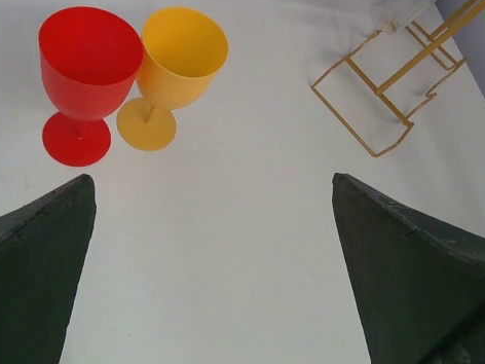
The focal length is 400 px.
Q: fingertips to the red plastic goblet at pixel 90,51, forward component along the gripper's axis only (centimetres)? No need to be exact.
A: About 22 cm.
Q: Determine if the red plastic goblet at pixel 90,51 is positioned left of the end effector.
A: Yes.
